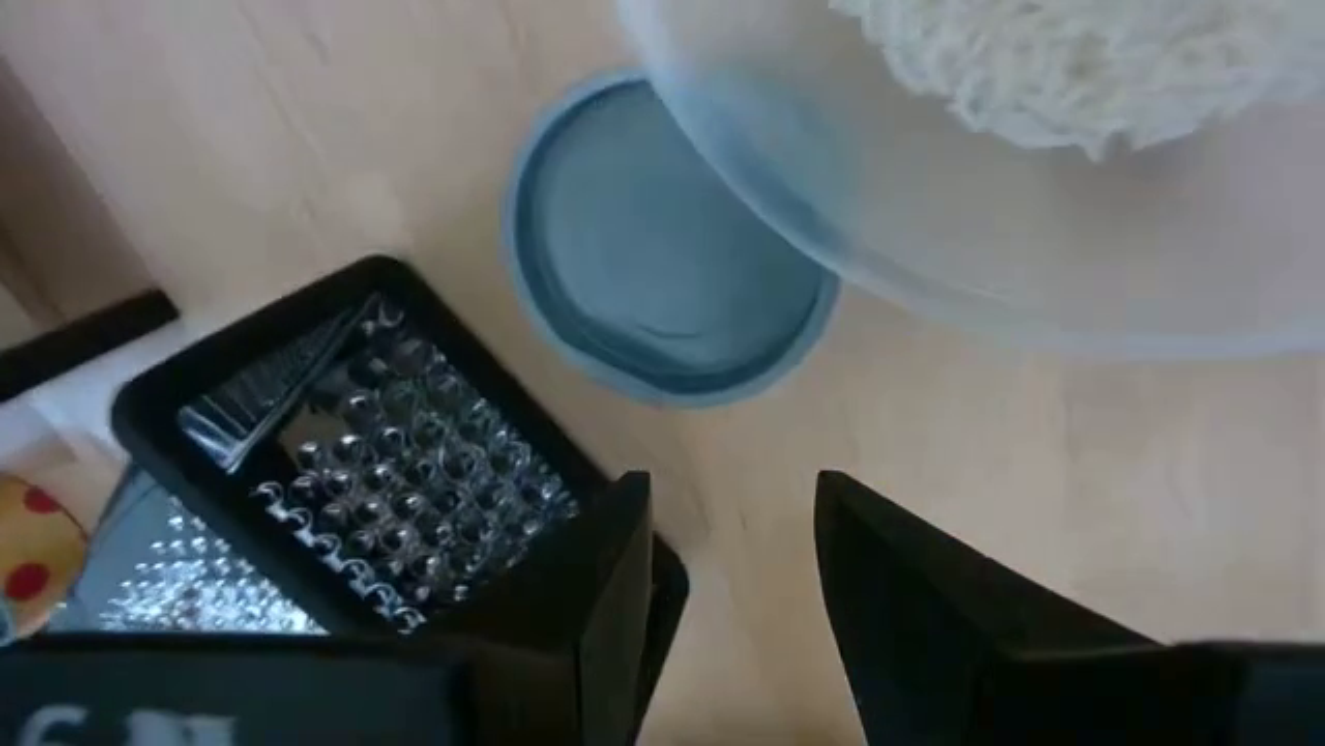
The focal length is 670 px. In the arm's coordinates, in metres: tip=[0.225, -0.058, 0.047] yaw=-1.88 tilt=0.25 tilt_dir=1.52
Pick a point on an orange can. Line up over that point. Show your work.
Orange can: at (44, 539)
Going straight down, the gripper lands at: (770, 360)
Gap right in the picture ≈ -0.281 m
Gap up in the picture ≈ -0.101 m
Picture right, in the arm's axes = (cos(yaw), sin(yaw)) = (cos(-1.88), sin(-1.88)) = (-0.304, -0.953)
Picture up, in the arm's axes = (-sin(yaw), cos(yaw)) = (0.953, -0.304)
Move = gap right × picture right + gap up × picture up = -0.281 × (-0.304, -0.953) + (-0.101) × (0.953, -0.304) = (-0.011, 0.298) m
New position = tip + move = (0.225, -0.058) + (-0.011, 0.298) = (0.214, 0.240) m
Distance to move = √((-0.011)² + 0.298²) = 0.298 m
Lined up before the move (within 0.02 m)? 0.298 ≥ 0.02, so no
